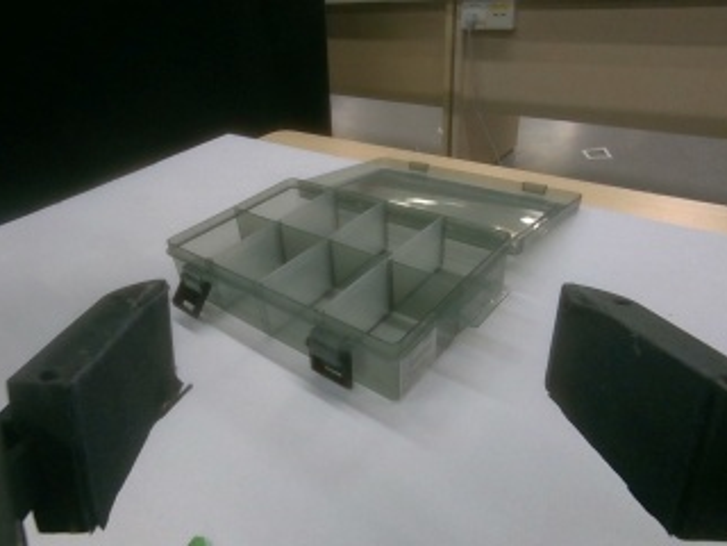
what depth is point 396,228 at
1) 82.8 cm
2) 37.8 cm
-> 2)
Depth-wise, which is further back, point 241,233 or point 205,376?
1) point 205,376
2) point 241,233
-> 2)
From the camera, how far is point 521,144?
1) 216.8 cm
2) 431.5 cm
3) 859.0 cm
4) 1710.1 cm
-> 1)
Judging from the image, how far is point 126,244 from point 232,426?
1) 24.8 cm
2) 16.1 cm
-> 1)
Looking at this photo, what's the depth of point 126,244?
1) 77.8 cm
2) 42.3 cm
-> 2)
